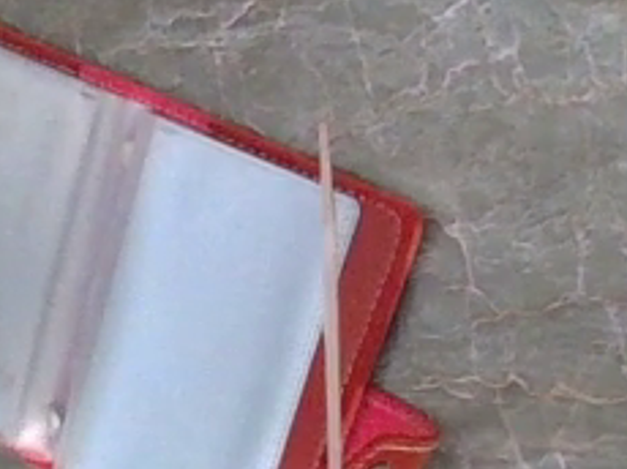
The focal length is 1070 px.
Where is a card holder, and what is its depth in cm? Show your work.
Location: (137, 331)
Edge pixels: (30, 465), (187, 107)
Apparent size = sqrt((187 - 30)^2 + (465 - 107)^2) = 391 px
Real size: about 10.2 cm
Distance from the camera = focal length * real size / apparent size = 1070 * 10.2 / 391 = 27.9 cm
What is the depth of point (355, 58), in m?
0.230
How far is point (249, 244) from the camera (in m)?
0.242
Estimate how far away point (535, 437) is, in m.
0.220
